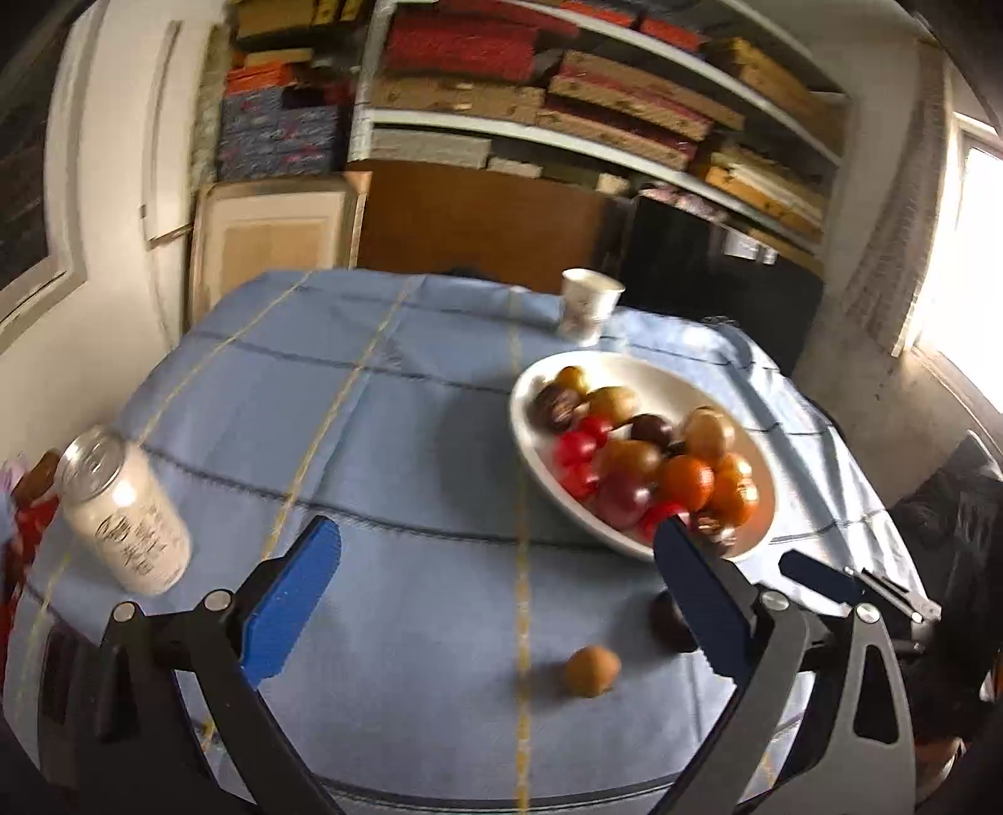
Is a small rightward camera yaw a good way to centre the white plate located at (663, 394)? yes
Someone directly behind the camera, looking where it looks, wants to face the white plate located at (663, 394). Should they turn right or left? right
